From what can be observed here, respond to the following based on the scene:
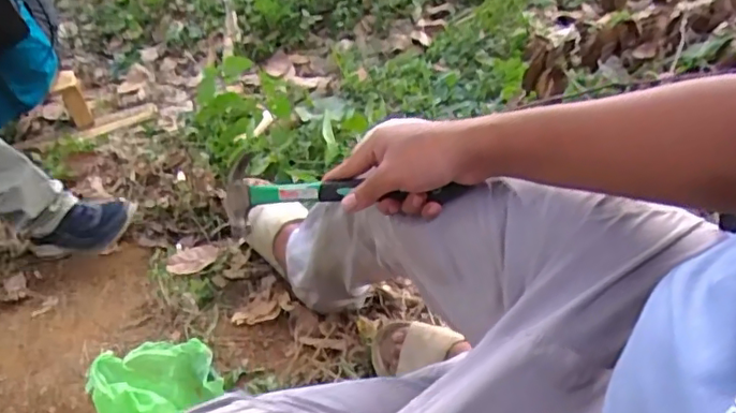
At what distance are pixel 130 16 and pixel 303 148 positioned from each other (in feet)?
3.988

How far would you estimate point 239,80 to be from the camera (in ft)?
6.127

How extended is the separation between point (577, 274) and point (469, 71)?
138.7 centimetres

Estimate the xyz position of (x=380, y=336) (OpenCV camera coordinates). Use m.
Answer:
(0.017, 0.188, 0.911)

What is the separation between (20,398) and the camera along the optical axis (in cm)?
93.2

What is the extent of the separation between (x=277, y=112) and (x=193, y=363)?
0.947 m

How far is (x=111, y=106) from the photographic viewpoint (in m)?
1.918

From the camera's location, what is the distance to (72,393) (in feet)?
3.041

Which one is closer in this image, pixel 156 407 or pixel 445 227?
pixel 445 227

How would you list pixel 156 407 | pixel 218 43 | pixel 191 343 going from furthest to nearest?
pixel 218 43
pixel 191 343
pixel 156 407

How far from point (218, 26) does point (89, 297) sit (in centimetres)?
122.5

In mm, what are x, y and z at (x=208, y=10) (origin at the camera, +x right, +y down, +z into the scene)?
(-582, -718, 2227)

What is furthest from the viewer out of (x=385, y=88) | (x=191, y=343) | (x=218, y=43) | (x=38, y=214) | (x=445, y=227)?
(x=218, y=43)

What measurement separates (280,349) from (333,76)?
3.641ft

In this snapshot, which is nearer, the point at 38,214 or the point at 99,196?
the point at 38,214

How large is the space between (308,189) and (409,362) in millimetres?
328

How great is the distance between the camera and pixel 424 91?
69.15 inches

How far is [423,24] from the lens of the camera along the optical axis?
6.838 feet

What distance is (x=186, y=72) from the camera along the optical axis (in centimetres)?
201.8

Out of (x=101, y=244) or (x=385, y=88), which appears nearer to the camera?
(x=101, y=244)

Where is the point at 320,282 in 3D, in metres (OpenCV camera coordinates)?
(-0.070, 0.111, 0.908)

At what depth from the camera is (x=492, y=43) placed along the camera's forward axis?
1.987m

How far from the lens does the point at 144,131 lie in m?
1.768
